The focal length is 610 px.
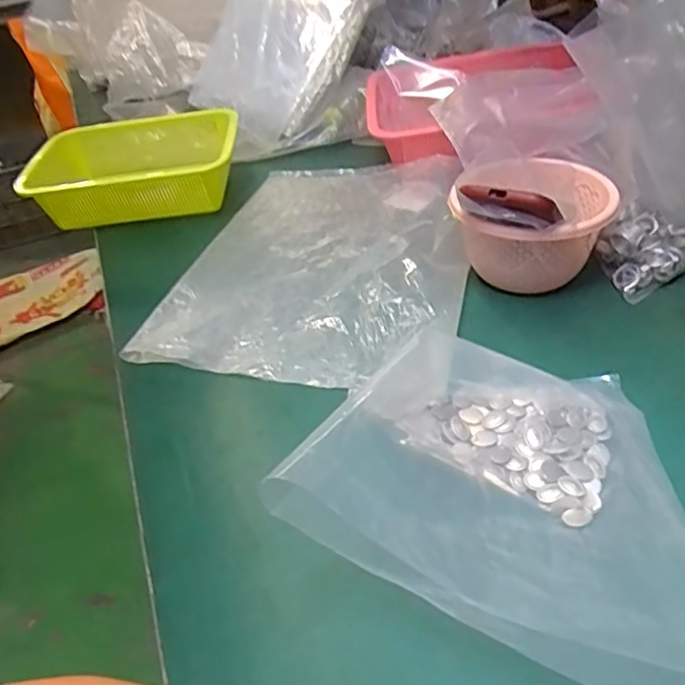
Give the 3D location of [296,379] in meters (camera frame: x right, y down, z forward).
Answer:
(-0.040, 0.032, 0.531)

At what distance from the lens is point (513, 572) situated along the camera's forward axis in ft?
1.037

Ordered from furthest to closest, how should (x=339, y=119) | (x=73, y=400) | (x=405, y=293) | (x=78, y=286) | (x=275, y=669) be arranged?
(x=78, y=286) > (x=73, y=400) > (x=339, y=119) > (x=405, y=293) > (x=275, y=669)

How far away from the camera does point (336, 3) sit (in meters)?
0.801

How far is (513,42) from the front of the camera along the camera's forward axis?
885mm

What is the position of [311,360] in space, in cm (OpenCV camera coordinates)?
(-2.8, 1.6, 54.5)

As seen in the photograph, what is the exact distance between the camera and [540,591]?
1.006 feet

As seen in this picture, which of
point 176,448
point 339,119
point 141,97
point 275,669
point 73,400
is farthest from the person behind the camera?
point 73,400

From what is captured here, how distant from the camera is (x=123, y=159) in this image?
0.935m

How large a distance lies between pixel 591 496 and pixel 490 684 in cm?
13.9

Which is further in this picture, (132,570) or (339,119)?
(132,570)

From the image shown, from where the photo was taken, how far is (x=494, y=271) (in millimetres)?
574

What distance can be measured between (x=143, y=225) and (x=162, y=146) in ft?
0.641

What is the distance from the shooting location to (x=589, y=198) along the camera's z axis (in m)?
0.589

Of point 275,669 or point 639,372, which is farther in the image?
point 639,372

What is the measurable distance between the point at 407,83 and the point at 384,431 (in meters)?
0.594

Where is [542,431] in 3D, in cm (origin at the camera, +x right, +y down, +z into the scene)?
(14.7, 6.5, 44.4)

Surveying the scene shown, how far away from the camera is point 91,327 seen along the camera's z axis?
1856mm

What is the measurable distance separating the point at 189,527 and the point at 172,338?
207 mm

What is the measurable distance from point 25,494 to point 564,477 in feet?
4.392

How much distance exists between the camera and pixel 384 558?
26.0cm

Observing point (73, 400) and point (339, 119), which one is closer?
point (339, 119)

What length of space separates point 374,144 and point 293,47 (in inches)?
6.72
